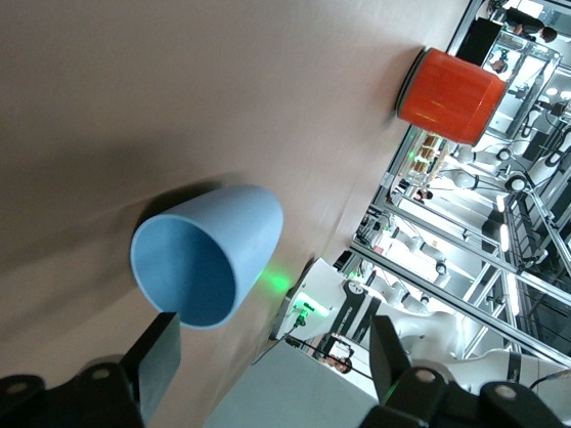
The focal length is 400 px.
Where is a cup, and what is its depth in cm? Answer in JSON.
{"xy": [210, 256], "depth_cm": 28.8}
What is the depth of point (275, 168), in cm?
41.2
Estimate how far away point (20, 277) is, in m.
0.179
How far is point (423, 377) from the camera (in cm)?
10.9
